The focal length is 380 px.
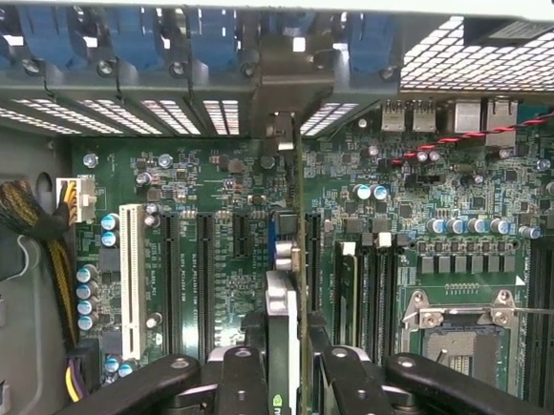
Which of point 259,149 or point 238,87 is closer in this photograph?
point 238,87

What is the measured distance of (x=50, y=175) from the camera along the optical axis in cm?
19.9

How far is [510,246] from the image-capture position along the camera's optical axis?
23.5 centimetres

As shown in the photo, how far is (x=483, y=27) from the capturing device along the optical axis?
0.089 m

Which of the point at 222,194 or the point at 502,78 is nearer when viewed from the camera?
the point at 502,78

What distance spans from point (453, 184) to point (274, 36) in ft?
0.549

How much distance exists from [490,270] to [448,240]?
3.0 cm

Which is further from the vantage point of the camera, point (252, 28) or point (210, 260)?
point (210, 260)

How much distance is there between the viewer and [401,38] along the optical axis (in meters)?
0.116

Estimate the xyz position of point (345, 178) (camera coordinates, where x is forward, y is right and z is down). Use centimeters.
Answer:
(22.4, 4.0, -1.7)

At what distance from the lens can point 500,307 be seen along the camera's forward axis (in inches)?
9.31

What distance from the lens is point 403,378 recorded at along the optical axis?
0.320ft

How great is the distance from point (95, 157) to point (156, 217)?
0.157ft

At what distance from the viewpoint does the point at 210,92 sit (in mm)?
111

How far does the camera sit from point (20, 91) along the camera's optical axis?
0.107 m

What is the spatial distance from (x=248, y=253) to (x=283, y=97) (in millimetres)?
114

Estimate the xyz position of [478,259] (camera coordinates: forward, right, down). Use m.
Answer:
(0.227, 0.121, 0.032)

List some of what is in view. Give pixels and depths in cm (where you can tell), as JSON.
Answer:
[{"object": "gpu", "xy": [283, 303]}, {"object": "motherboard", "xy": [203, 193], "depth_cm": 21.7}]
